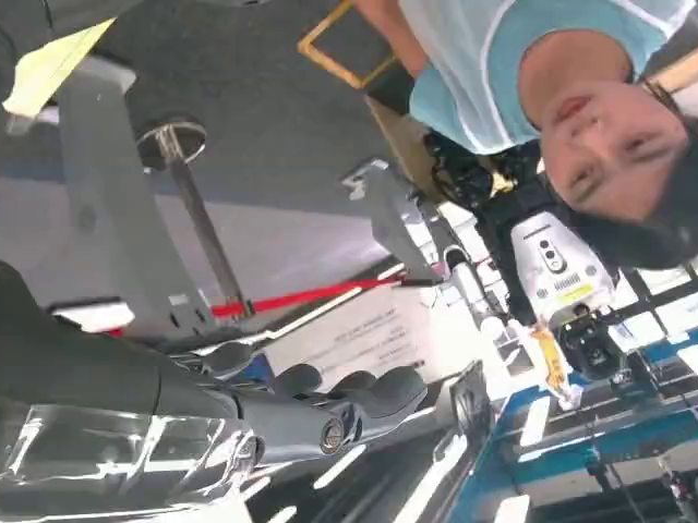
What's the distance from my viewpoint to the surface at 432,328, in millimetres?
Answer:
About 7775 millimetres.
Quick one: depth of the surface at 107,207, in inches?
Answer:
Somewhere near 52.7 inches.
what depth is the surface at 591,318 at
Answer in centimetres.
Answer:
Estimated at 182.7 centimetres.
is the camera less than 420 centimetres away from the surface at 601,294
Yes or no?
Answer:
Yes
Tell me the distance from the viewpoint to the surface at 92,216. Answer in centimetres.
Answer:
138.0 centimetres.
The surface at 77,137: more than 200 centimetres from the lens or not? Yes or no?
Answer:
No
